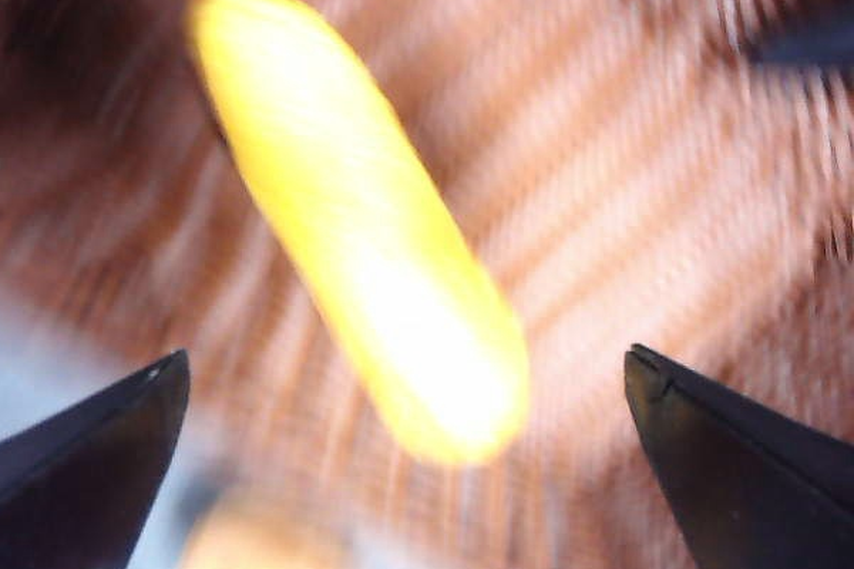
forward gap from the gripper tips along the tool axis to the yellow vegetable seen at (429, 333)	57 mm.
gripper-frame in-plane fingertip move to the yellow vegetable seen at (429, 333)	Right by 6 mm, down by 23 mm.
